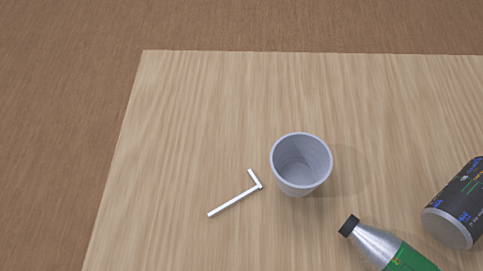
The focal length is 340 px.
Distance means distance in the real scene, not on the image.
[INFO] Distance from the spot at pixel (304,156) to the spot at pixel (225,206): 5 inches
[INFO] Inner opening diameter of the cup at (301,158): 3 inches
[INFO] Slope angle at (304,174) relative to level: 0°
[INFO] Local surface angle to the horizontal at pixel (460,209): 12°
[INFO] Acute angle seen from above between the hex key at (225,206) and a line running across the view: 31°
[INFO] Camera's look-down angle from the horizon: 59°
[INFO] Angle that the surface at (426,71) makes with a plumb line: 90°
